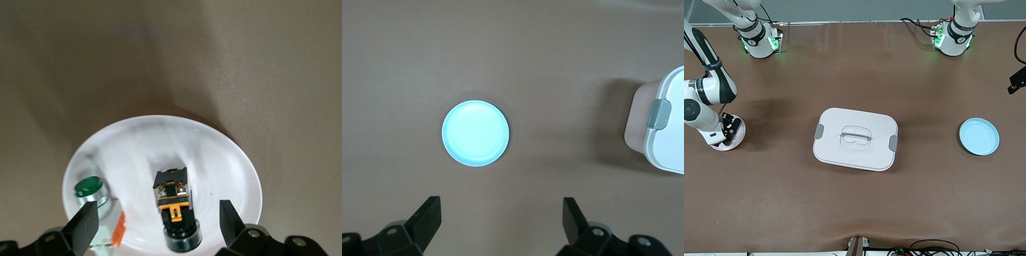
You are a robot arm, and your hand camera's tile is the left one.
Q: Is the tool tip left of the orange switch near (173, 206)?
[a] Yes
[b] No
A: [a]
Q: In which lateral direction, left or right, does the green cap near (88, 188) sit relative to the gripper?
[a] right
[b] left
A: [b]
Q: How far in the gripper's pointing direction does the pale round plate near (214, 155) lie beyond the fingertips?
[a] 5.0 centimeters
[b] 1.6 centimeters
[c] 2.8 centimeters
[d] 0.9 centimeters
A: [c]
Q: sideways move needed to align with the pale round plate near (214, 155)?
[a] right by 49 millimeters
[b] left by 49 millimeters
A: [a]
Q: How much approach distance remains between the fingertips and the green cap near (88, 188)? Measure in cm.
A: 2.0 centimeters.
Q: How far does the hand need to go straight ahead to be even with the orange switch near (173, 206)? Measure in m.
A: 0.006 meters.
